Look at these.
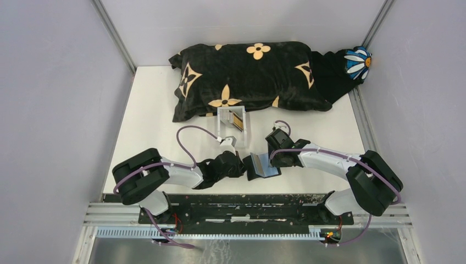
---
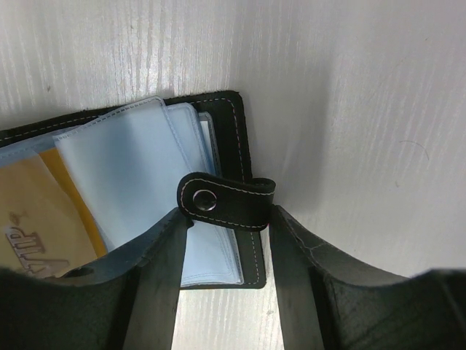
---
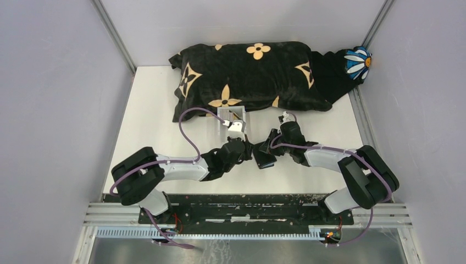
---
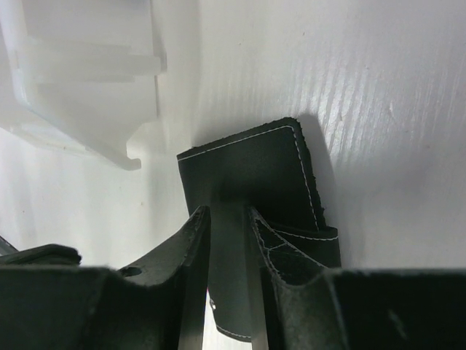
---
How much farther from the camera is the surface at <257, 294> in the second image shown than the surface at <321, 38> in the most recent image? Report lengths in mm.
49

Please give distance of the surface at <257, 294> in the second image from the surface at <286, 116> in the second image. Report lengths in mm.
102

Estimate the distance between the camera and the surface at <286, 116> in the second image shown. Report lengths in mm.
131

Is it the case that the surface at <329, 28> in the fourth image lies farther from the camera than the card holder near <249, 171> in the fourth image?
no

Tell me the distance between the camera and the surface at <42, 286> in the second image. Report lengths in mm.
40

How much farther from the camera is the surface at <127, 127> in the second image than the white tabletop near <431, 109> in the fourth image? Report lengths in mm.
21

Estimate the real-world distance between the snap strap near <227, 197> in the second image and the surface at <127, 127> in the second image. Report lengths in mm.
51

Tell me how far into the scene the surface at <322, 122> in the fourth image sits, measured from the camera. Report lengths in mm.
134

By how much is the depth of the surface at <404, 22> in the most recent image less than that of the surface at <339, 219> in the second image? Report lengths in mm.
41

